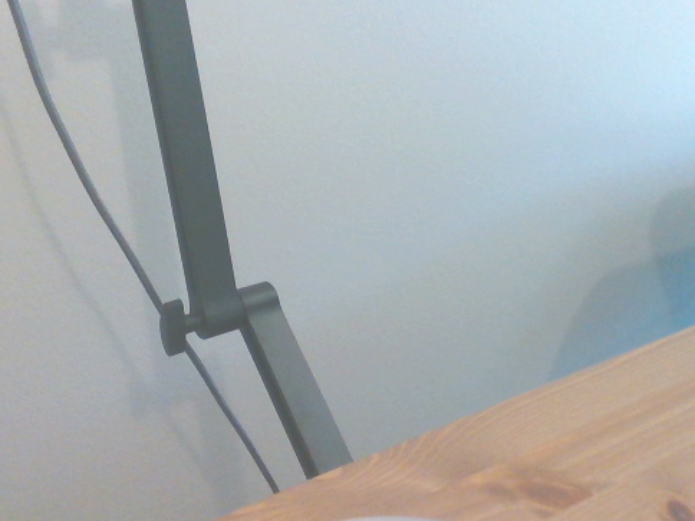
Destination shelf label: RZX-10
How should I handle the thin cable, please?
Gently, without pulling or kinking it.

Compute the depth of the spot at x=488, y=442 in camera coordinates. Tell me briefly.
45.1 cm.

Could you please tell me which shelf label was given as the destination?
RZX-10

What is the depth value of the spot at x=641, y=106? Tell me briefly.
Estimated at 85.7 cm.

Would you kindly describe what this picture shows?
A dark jointed arm with a knob and a thin cable stands against a pale wall, behind a light brown wooden surface.

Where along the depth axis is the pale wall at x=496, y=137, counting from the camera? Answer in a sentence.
The camera is 76.3 cm from the pale wall at x=496, y=137.

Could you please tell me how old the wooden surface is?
I can't tell its age from this photo.

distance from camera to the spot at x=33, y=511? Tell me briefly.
About 64.2 cm from the camera.

